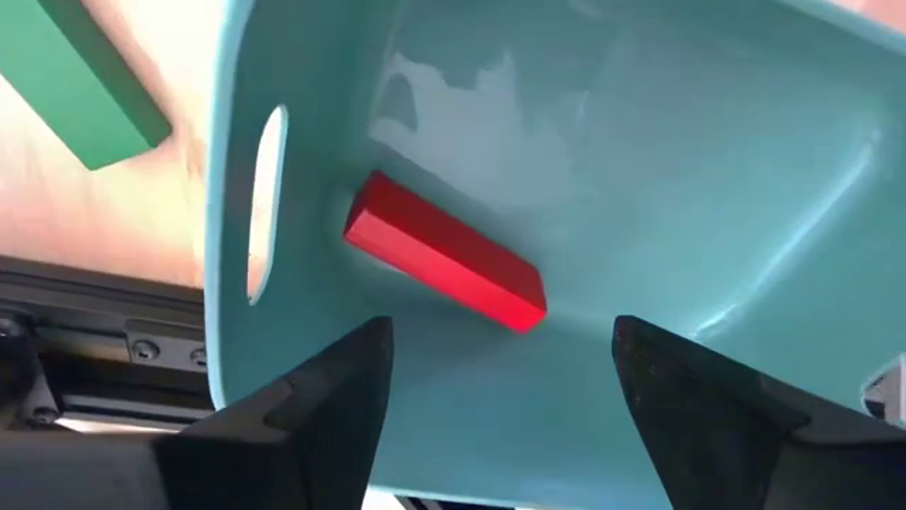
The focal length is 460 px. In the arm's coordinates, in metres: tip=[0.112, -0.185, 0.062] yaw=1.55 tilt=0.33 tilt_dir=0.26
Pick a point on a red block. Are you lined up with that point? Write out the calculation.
Red block: pixel (401, 228)
Going straight down, the gripper lands at: (467, 193)
Error right in the picture ≈ -0.024 m
Error up in the picture ≈ 0.001 m
Picture right, in the arm's axes = (cos(yaw), sin(yaw)) = (cos(1.55), sin(1.55)) = (0.021, 1.000)
Picture up, in the arm's axes = (-sin(yaw), cos(yaw)) = (-1.000, 0.021)
Move = error right × picture right + error up × picture up = -0.024 × (0.021, 1.000) + 0.001 × (-1.000, 0.021) = (-0.002, -0.024) m
Target = tip + move = (0.112, -0.185) + (-0.002, -0.024) = (0.110, -0.209) m
Distance to move = √((-0.002)² + (-0.024)²) = 0.024 m
Lined up (within 0.02 m)? 0.024 ≥ 0.02, so no
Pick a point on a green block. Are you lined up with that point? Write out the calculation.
Green block: pixel (64, 68)
Going straight down, the gripper lands at: (467, 193)
Error right in the picture ≈ -0.111 m
Error up in the picture ≈ 0.049 m
Picture right, in the arm's axes = (cos(yaw), sin(yaw)) = (cos(1.55), sin(1.55)) = (0.021, 1.000)
Picture up, in the arm's axes = (-sin(yaw), cos(yaw)) = (-1.000, 0.021)
Move = error right × picture right + error up × picture up = -0.111 × (0.021, 1.000) + 0.049 × (-1.000, 0.021) = (-0.051, -0.110) m
Target = tip + move = (0.112, -0.185) + (-0.051, -0.110) = (0.061, -0.295) m
Distance to move = √((-0.051)² + (-0.110)²) = 0.121 m
Lined up (within 0.02 m)? 0.121 ≥ 0.02, so no
